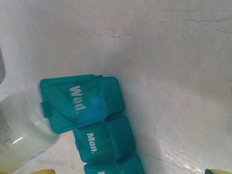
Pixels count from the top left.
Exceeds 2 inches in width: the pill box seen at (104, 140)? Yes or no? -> no
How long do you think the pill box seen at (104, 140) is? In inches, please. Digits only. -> 1.6
